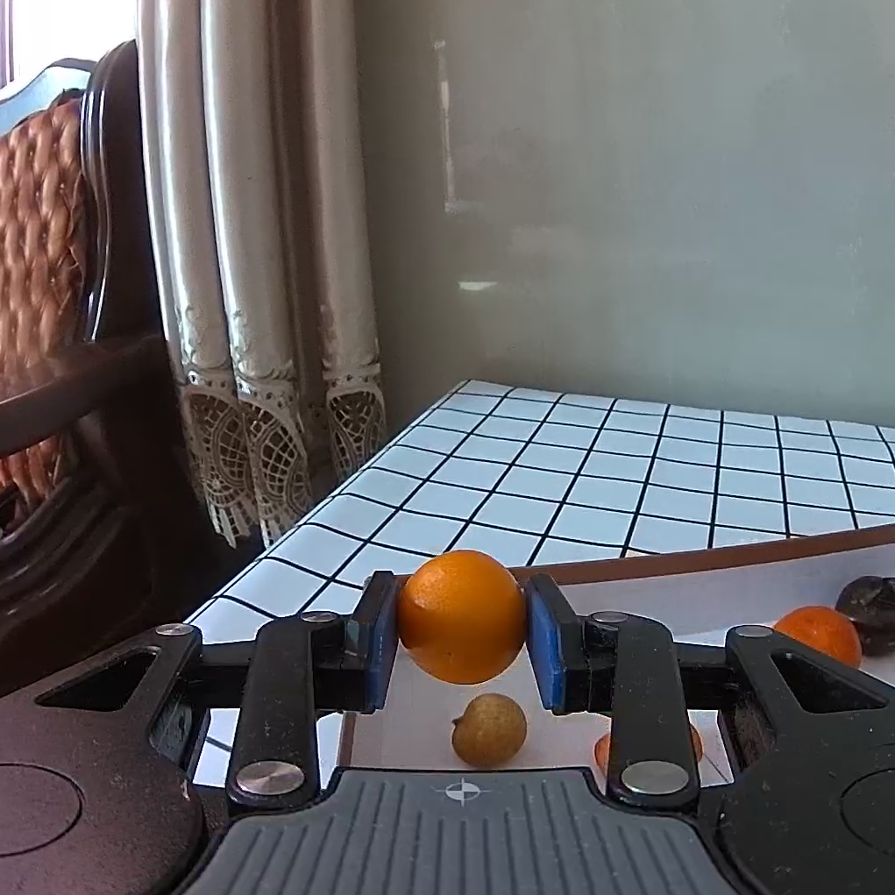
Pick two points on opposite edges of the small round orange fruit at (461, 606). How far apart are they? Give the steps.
Actual size ~ 3.0 cm
Endpoints: (461, 550), (461, 684)
Apparent size = 684 - 550 = 134 px
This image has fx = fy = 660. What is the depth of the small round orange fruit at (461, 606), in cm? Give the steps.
Depth = focal length * actual size / apparent size = 660 * 3.0 / 134 = 14.8 cm
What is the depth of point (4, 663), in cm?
47.9
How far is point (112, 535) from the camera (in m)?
0.622
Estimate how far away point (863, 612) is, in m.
0.250
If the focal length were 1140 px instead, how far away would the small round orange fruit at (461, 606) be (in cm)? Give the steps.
Depth = focal length * actual size / apparent size = 1140 * 3.0 / 134 = 25.5 cm
